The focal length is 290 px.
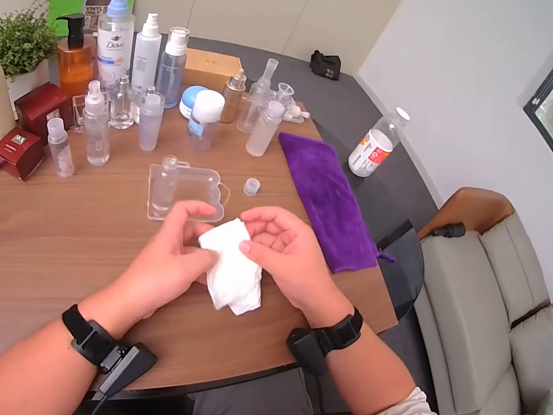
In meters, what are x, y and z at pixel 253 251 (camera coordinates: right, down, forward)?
(-0.026, 0.051, 0.332)

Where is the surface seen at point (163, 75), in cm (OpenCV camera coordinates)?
(-20.3, -25.0, 47.3)

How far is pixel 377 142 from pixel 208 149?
0.368 metres

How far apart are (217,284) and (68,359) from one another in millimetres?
188

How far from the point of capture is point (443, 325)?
3.194 ft

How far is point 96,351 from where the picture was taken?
0.685 ft

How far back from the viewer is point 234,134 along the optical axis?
0.548 metres

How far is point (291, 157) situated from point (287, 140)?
0.045 m

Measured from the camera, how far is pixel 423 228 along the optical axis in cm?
107.9

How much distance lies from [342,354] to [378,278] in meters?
0.201

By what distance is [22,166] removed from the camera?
300 mm

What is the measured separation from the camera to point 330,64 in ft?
8.498

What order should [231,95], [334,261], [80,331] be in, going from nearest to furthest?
[80,331], [334,261], [231,95]

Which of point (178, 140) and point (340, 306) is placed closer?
point (340, 306)

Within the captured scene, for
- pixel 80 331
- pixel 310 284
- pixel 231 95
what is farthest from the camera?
pixel 231 95

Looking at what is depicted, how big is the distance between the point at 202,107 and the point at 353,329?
15.05 inches

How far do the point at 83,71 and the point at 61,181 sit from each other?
193mm

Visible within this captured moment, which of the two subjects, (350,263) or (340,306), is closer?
(340,306)

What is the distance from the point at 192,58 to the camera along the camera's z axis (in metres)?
0.590

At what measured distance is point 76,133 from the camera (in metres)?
0.401

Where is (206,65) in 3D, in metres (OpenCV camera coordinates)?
(-0.150, -0.330, 0.596)

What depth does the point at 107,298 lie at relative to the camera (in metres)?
0.233

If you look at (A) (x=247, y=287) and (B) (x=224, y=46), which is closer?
(A) (x=247, y=287)
